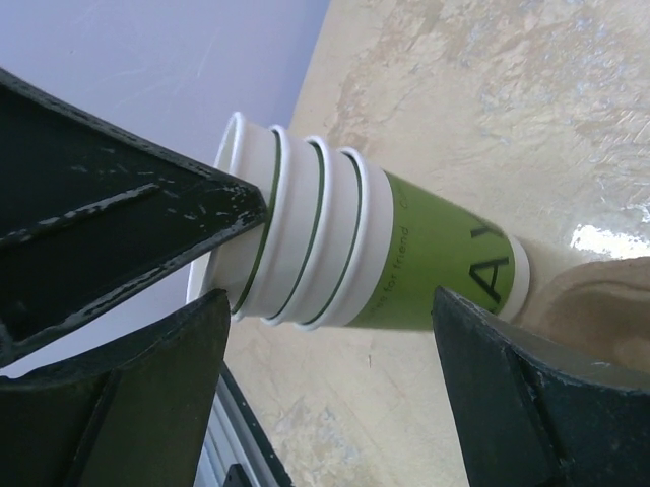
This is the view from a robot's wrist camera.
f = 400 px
Prompt: Depth of the takeout coffee cup at column 437, row 264 from the viewer in inches? Just the number.
Response: 6.8

Prompt: Pixel column 62, row 184 is how far from the camera in inches? Just the number.
Response: 3.9

Prompt: Guess how far pixel column 137, row 419 is from the lens. Give it in inches. Just the number.
Response: 3.1

Prompt: Please report the distance between the lens and pixel column 374, row 441. Give it in inches. Just the number.
Response: 11.4

